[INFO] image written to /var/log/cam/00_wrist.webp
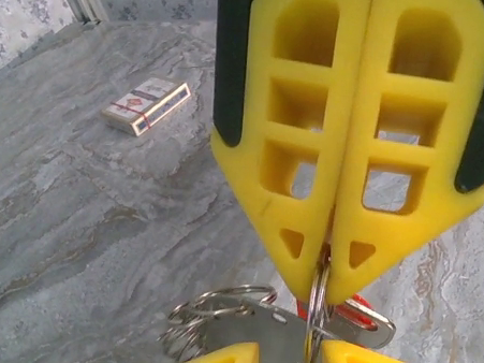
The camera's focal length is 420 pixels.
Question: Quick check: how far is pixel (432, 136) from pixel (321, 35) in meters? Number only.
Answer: 0.028

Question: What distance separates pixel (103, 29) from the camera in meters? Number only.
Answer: 0.729

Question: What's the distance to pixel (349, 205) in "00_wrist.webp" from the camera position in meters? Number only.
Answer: 0.077

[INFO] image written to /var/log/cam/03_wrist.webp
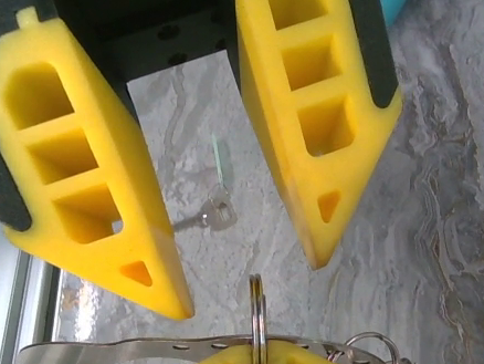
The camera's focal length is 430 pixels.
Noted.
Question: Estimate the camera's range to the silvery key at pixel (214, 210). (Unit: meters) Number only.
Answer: 0.315

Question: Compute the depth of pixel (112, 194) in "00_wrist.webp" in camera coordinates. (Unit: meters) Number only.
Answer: 0.421

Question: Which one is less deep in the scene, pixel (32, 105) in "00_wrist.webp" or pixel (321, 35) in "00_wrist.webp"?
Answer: pixel (321, 35) in "00_wrist.webp"

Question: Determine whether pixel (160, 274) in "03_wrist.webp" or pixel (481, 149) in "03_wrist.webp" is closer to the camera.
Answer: pixel (160, 274) in "03_wrist.webp"

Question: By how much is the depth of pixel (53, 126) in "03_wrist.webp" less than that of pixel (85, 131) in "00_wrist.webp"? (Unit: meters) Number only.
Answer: 0.434

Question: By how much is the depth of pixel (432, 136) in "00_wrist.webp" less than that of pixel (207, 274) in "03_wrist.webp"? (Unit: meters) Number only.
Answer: 0.217

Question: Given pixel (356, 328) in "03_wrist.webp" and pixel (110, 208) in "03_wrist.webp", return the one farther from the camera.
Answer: pixel (356, 328) in "03_wrist.webp"

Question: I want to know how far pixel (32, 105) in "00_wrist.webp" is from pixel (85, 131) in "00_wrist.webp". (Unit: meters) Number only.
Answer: 0.125

